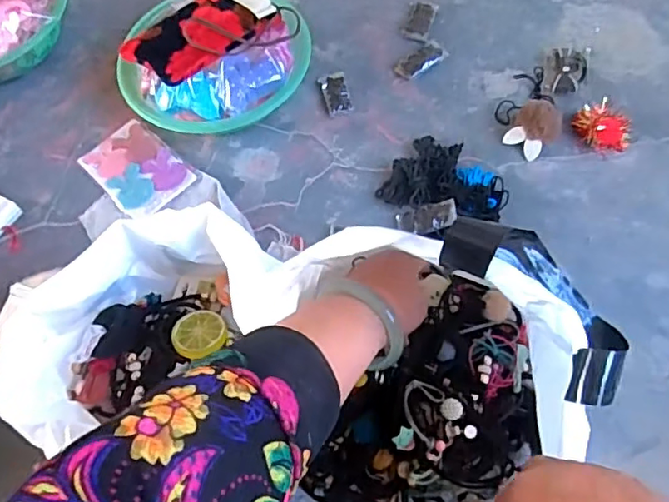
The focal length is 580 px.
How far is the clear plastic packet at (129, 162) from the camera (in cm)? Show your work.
Opposite edges: (108, 136), (167, 203)
True size ≈ 11.3 cm
Apparent size = √((167 - 108)² + (203 - 136)²) = 89 px
Distance = focal length · true size / apparent size = 580 · 11.3 / 89 = 73.6 cm
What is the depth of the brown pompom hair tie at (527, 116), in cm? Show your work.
Opposite edges: (514, 76), (543, 146)
True size ≈ 9.4 cm
Apparent size = √((543 - 514)² + (146 - 76)²) = 76 px
Distance = focal length · true size / apparent size = 580 · 9.4 / 76 = 71.7 cm
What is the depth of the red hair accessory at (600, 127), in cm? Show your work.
Opposite edges: (570, 124), (630, 124)
True size ≈ 7.3 cm
Apparent size = 630 - 570 = 60 px
Distance = focal length · true size / apparent size = 580 · 7.3 / 60 = 70.6 cm
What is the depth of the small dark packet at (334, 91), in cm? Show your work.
Opposite edges: (329, 74), (340, 113)
True size ≈ 5.4 cm
Apparent size = √((340 - 329)² + (113 - 74)²) = 41 px
Distance = focal length · true size / apparent size = 580 · 5.4 / 41 = 76.4 cm
